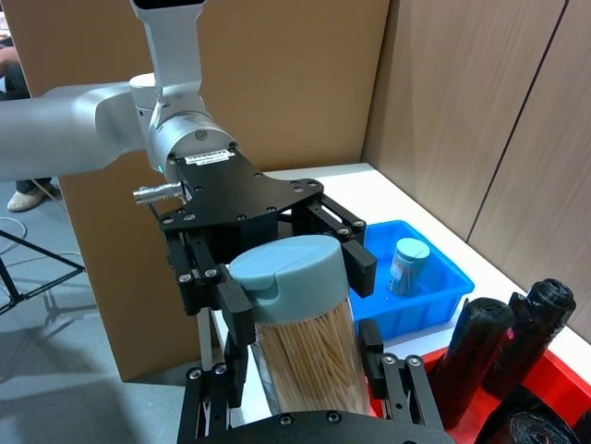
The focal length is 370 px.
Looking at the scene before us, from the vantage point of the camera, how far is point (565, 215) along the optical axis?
525 millimetres

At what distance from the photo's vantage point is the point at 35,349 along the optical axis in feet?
3.777

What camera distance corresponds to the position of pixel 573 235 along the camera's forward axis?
1.699 feet

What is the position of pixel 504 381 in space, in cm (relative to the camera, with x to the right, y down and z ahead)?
(24.3, 18.3, 41.5)

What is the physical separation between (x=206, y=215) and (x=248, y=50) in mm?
651

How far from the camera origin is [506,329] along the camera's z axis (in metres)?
0.317

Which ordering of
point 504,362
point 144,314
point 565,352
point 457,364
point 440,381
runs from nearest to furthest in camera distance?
point 457,364 → point 440,381 → point 504,362 → point 565,352 → point 144,314

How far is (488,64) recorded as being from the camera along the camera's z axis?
1.985 feet

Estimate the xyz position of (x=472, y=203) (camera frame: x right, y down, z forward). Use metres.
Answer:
(0.335, -0.035, 0.680)

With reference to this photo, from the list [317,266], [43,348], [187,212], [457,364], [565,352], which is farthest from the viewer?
[43,348]

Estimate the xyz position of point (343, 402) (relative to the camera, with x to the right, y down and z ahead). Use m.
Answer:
(0.019, 0.069, 0.139)

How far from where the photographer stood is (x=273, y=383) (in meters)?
0.139

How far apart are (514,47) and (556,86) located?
0.313ft

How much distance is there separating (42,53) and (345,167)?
0.666 m

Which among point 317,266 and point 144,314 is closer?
point 317,266

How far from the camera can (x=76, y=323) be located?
1.231 metres

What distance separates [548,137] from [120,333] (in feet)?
3.387

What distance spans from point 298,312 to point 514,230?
23.86 inches

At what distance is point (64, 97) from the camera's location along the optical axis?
12.62 inches

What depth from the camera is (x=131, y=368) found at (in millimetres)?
1053

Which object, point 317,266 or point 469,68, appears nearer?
point 317,266

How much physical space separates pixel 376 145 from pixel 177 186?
0.784 metres

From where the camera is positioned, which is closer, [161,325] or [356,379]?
[356,379]
